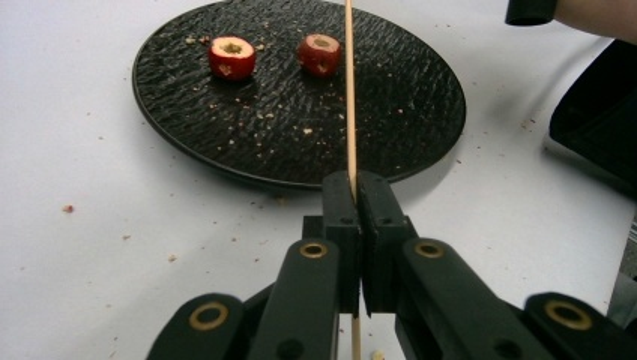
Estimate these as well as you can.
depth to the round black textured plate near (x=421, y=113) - 20.9 cm
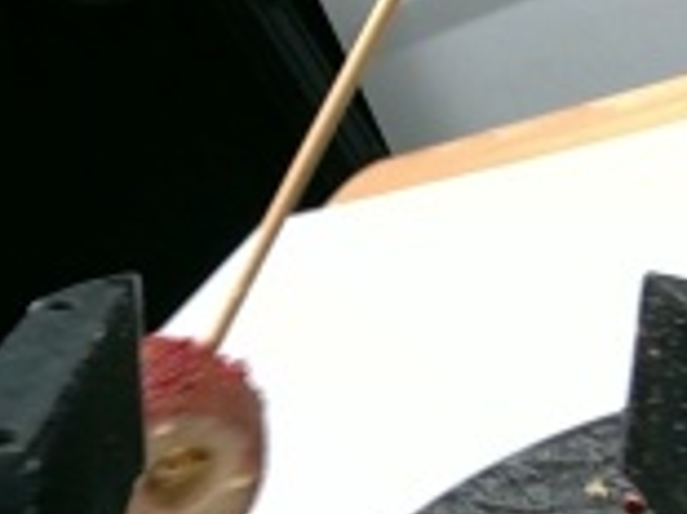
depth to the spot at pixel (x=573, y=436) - 24.7 cm
